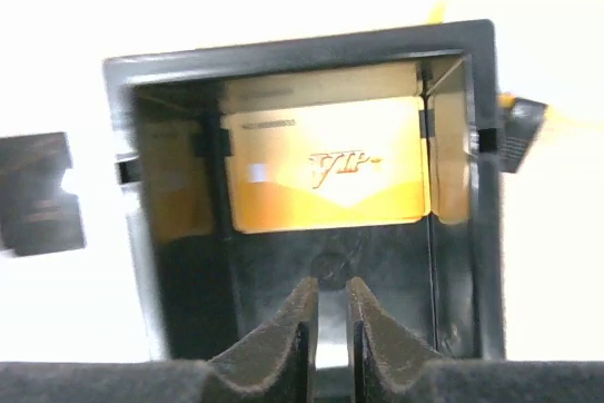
In this image, the depth of the dark credit card at pixel column 36, row 190 is roughly 21.7 centimeters.
The approach depth from the fingertips to the tray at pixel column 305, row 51 is about 4.8 centimeters.
The separation between the fingertips and the orange-tan credit card at pixel column 328, row 168 measures 7.4 centimeters.
The side offset from the fingertips to the tray works out to 0.8 centimeters left.
Compared with the jaws, the dark credit card at pixel column 36, row 190 is off to the left.
